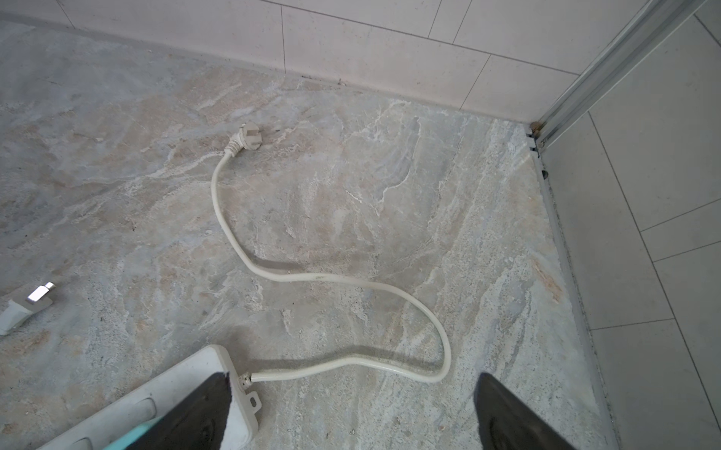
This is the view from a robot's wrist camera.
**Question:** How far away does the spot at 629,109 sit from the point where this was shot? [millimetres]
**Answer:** 349 mm.

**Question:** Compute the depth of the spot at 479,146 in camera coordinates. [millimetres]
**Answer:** 431 mm.

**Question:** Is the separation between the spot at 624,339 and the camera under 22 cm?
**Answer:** Nope.

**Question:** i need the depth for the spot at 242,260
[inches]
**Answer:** 10.8 in.

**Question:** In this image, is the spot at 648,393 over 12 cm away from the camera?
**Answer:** Yep.

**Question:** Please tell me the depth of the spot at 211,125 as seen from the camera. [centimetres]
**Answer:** 35.2 cm.

